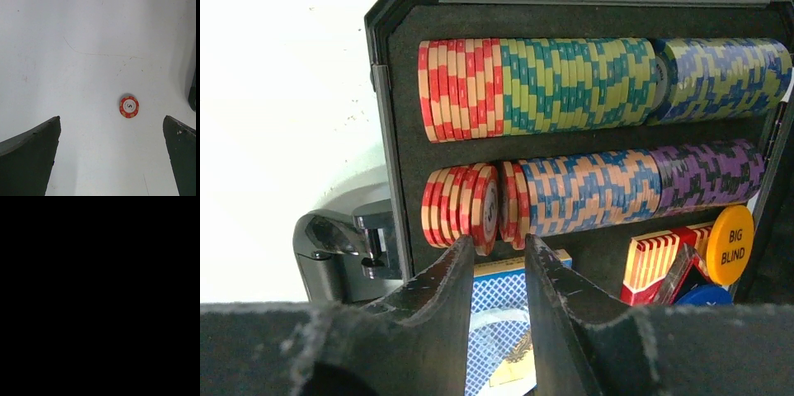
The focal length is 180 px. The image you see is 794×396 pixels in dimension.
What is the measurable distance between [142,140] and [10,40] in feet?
1.035

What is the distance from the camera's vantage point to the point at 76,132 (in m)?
0.337

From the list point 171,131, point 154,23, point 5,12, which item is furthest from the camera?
point 154,23

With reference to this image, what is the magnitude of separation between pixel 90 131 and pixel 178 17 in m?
0.317

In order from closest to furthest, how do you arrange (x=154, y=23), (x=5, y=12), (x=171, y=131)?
(x=171, y=131)
(x=5, y=12)
(x=154, y=23)

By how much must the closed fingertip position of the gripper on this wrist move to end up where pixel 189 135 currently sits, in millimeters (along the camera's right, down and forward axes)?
(40, 2, -54)

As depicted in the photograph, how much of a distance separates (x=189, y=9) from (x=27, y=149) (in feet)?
1.461

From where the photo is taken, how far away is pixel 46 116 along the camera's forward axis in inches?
13.06

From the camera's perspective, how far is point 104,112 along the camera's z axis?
0.345 metres

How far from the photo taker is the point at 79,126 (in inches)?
13.30

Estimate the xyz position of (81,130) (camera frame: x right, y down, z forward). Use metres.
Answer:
(-0.031, 0.061, 0.338)

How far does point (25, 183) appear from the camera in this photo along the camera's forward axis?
3.66 inches

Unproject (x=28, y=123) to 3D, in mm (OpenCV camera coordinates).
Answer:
(-124, 46, 327)

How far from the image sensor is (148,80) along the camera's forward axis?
36.1 centimetres

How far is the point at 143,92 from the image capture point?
14.09 inches

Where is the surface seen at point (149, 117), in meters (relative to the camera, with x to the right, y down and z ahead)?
(0.107, 0.040, 0.356)

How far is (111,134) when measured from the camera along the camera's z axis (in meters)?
0.344

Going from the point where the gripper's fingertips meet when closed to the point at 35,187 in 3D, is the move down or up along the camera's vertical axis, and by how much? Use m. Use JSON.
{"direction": "down", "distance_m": 0.033}

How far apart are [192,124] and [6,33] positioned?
41.3 centimetres

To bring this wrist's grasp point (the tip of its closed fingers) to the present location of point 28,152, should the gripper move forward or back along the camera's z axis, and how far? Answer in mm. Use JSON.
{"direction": "back", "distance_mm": 53}

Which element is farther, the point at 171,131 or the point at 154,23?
the point at 154,23

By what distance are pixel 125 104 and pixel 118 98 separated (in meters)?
0.019

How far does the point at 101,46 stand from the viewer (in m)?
0.353

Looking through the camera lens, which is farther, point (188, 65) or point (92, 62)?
point (188, 65)

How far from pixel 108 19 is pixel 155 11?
10.9 centimetres

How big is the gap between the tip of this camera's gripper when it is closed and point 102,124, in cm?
19.7
